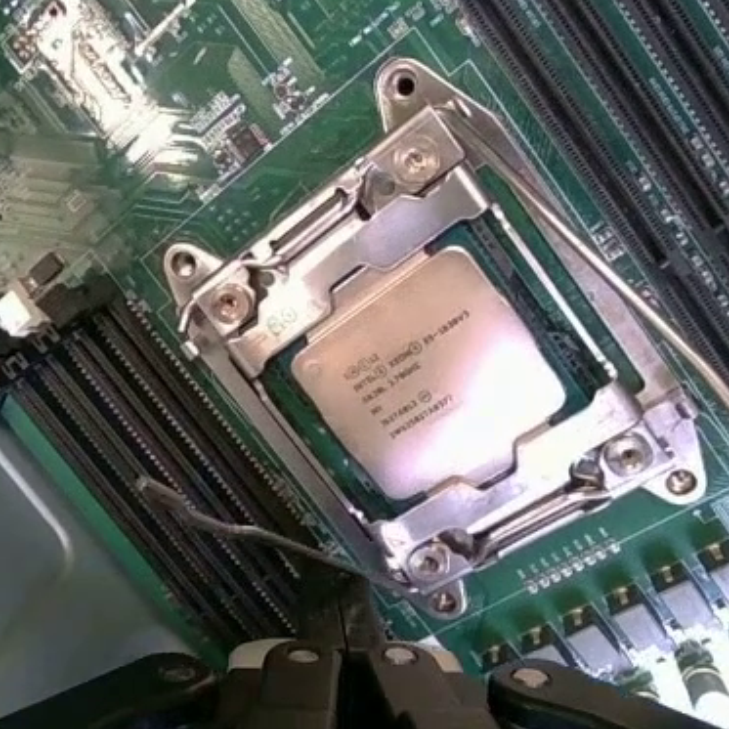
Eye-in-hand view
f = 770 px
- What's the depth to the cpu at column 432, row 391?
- The cpu at column 432, row 391 sits 152 mm from the camera.
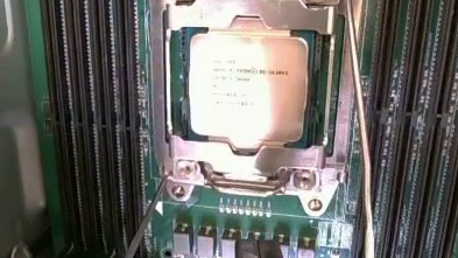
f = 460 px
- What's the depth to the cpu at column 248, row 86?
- The cpu at column 248, row 86 sits 167 mm from the camera.
